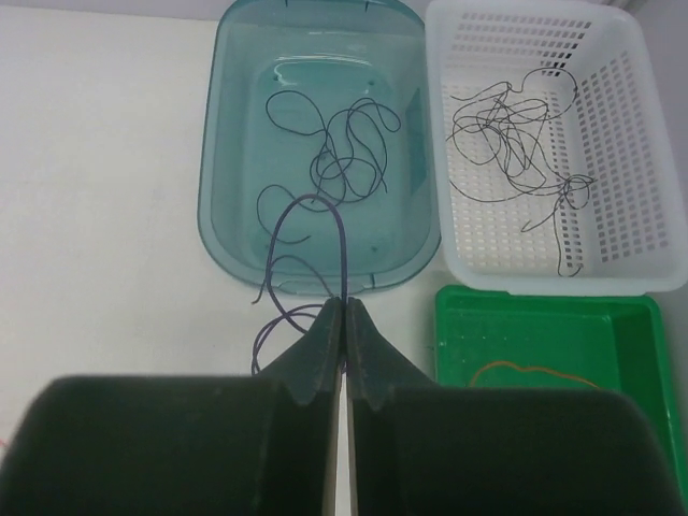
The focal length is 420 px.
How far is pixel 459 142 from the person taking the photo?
0.546 metres

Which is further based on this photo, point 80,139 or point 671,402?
point 80,139

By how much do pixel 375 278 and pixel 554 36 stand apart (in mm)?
409

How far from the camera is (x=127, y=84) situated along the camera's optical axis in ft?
1.812

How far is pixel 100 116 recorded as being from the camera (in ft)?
1.757

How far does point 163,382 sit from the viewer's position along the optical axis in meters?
0.035

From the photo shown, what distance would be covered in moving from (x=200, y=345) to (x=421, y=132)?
35.0 centimetres

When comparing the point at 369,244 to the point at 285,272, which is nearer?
the point at 285,272

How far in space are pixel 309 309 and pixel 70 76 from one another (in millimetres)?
443

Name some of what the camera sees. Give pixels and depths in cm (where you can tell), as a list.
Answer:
- white basket (634,140): 49.0 cm
- orange wire (534,369)
- thin purple-blue wire (344,253)
- see-through teal bin (220,161)
- translucent teal plastic tub (212,215): 42.1 cm
- green tray (634,333): 47.3 cm

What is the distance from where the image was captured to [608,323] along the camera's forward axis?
50.6 centimetres

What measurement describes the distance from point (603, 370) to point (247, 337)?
1.370 feet

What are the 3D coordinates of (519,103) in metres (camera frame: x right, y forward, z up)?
(0.237, 0.573, 0.215)

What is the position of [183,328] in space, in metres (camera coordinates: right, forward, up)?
(-0.185, 0.471, -0.076)

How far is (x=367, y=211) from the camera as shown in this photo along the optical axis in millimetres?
521

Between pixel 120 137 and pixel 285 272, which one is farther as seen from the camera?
pixel 120 137

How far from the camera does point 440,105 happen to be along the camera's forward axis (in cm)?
45.2

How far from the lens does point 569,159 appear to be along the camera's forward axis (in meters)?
0.557
